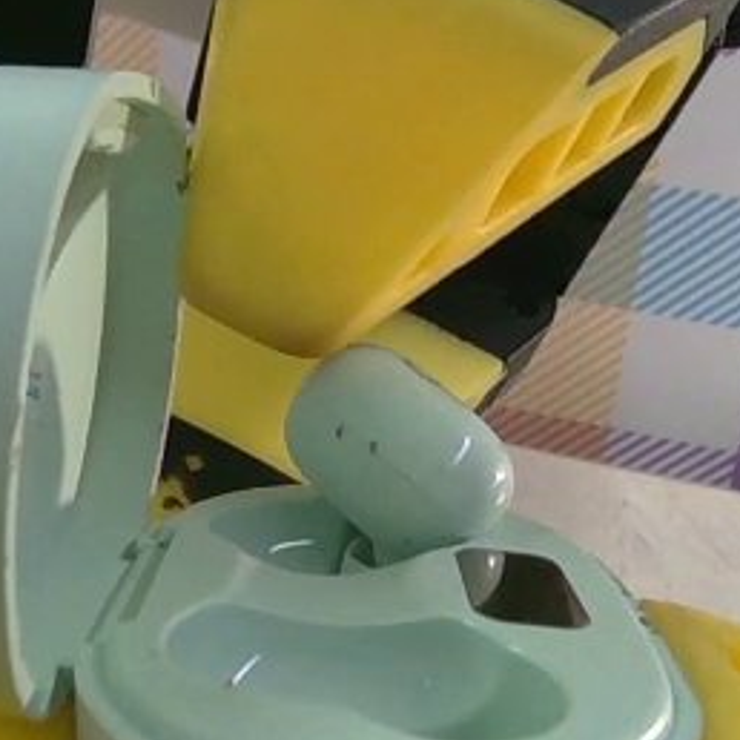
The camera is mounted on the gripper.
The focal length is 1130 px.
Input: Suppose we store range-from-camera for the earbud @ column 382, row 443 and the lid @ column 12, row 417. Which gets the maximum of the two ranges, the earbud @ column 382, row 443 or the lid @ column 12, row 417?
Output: the earbud
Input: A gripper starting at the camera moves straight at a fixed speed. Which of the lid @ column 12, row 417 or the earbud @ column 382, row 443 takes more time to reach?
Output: the earbud
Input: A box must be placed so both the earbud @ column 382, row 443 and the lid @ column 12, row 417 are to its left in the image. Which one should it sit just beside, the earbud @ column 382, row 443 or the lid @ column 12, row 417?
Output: the earbud
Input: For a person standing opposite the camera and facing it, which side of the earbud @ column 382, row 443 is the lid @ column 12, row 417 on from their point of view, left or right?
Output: right
